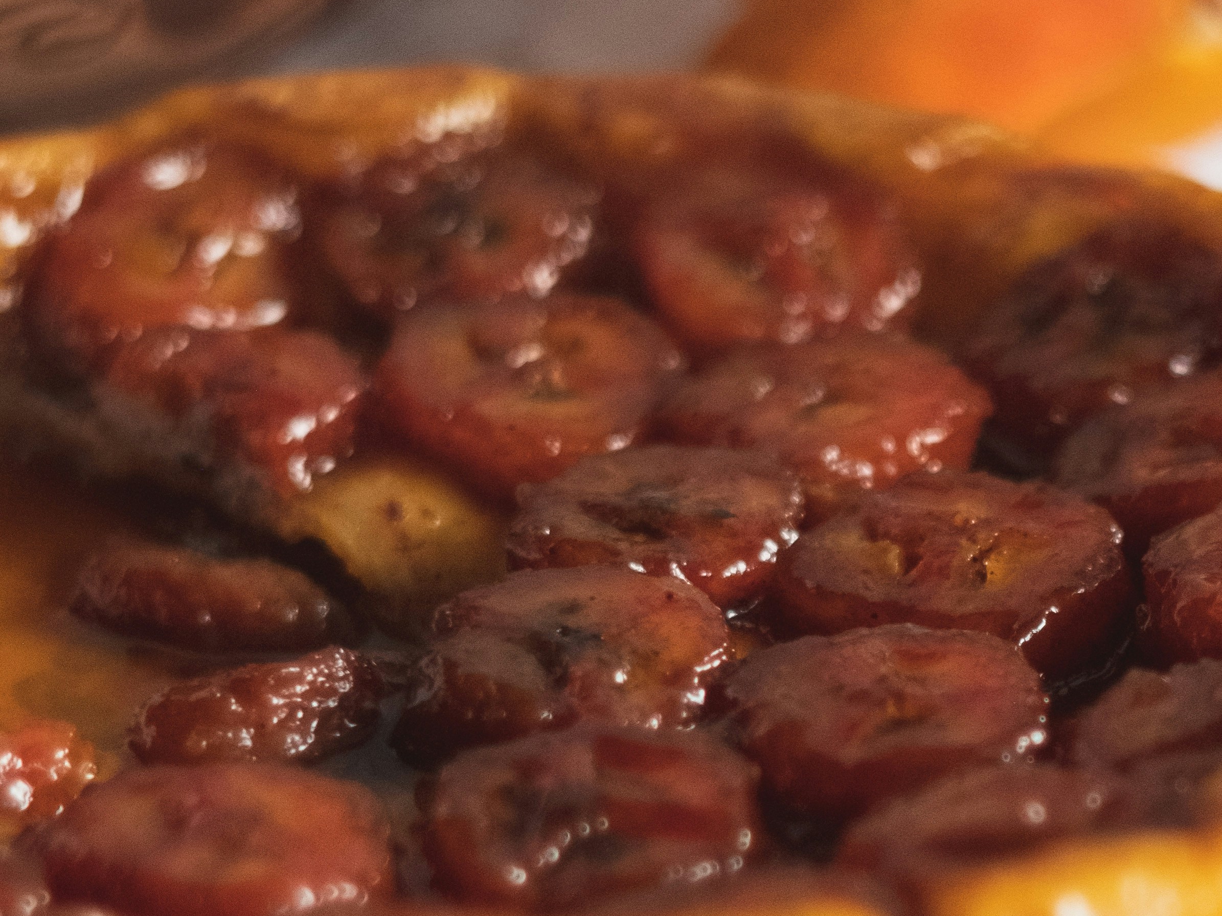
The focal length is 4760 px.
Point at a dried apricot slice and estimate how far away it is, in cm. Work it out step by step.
Pixel: (966, 568)
Endpoints: (787, 556), (1129, 576)
Size in the image = √((1129 - 787)² + (576 - 556)²) = 343 px
Actual size ≈ 3.6 cm
Distance = focal length × actual size / size in the image = 4760 × 3.6 / 343 = 50.0 cm
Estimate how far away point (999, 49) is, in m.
0.634
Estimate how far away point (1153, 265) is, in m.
0.545
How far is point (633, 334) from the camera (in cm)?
53.7
